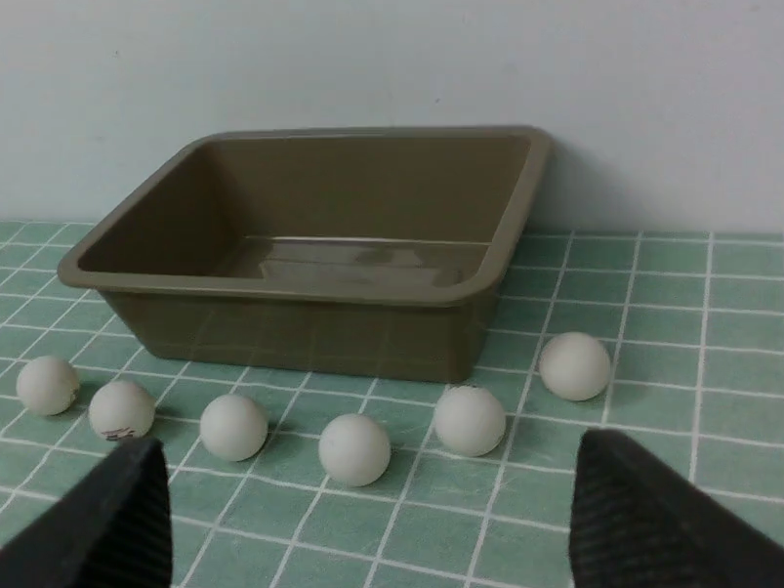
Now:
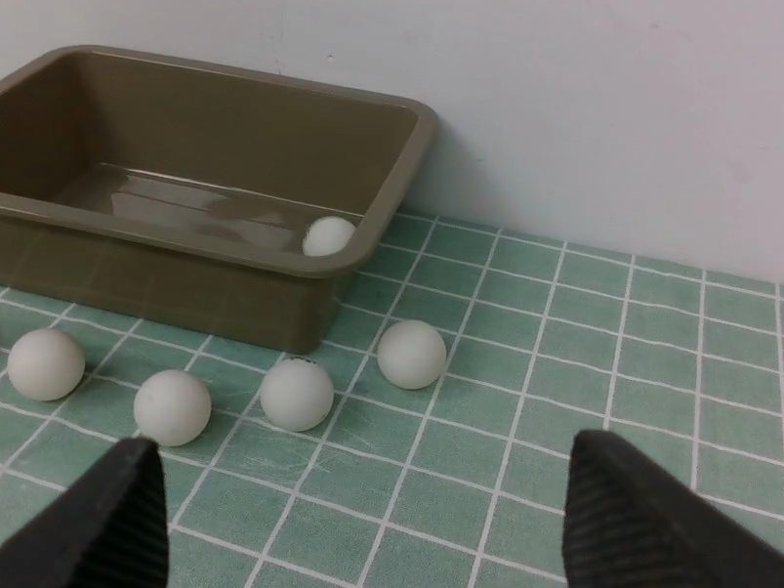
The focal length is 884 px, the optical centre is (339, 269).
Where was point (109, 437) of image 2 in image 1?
[303, 486]
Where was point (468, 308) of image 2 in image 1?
[623, 313]
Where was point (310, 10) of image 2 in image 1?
[416, 59]
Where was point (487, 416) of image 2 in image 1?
[666, 415]
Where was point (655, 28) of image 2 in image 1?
[762, 5]
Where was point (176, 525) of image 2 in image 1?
[380, 559]
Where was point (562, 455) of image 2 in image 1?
[751, 442]
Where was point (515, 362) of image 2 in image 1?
[684, 359]
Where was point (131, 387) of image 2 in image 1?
[312, 437]
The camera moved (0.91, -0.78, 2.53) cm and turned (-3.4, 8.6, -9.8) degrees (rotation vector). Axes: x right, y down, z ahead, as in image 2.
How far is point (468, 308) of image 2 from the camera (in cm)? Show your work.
In image 1: (623, 313)
Lens distortion: small
With the camera's turn undone = (623, 313) rotated by (3.4, -8.6, 9.8) degrees = (476, 295)
Disparity in y = 295 - 308 = -13 px
Pixels from centre = 295 - 269 = 26 px
Depth = (focal length × move down - pixels from centre × move ahead) / disparity = (884 × (-0.78) - 26 × 2.53) / (-13) = (-689.52 - 65.78) / (-13) = -755.3 / (-13) = 58.1 cm
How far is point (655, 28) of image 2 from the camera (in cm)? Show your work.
In image 1: (762, 5)
Lens distortion: small
With the camera's turn undone = (762, 5) rotated by (3.4, -8.6, 9.8) degrees = (655, 27)
Disparity in y = 27 - 28 = -1 px, too small to triangulate
Depth by eye ≈ 56.0 cm
